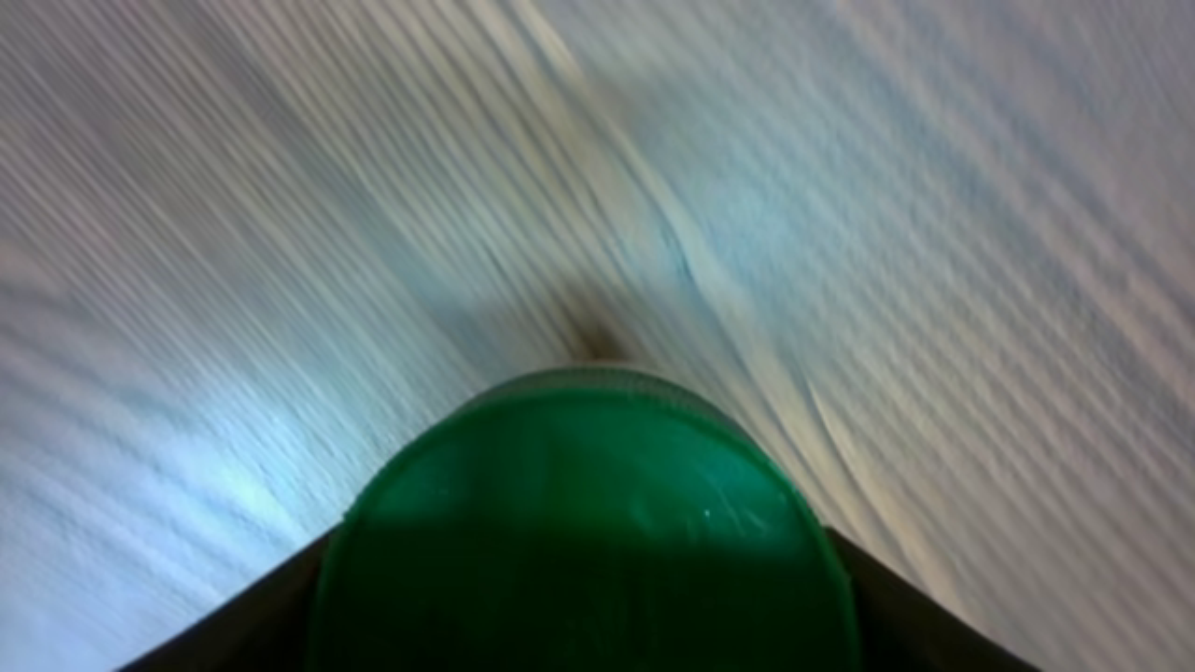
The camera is 18.8 cm above the table.
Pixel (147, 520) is 0.0 cm above the table.
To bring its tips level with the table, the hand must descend 10.3 cm.
